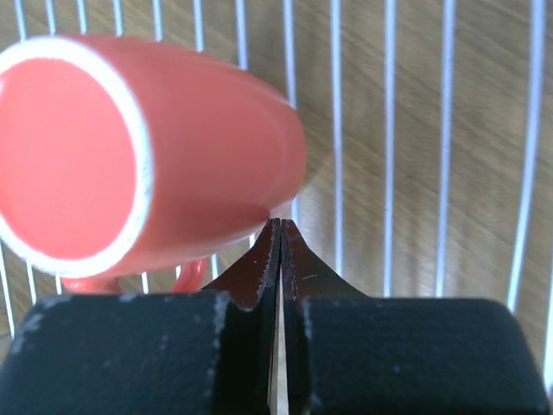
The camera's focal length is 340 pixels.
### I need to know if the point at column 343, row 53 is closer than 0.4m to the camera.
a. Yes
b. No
a. Yes

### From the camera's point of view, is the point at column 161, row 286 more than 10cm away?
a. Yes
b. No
a. Yes

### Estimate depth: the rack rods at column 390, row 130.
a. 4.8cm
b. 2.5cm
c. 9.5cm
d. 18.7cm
d. 18.7cm

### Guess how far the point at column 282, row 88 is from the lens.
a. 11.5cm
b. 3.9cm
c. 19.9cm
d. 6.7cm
c. 19.9cm

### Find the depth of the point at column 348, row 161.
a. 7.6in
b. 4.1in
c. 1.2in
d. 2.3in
a. 7.6in

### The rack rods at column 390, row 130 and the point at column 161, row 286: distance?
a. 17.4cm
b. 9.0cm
a. 17.4cm

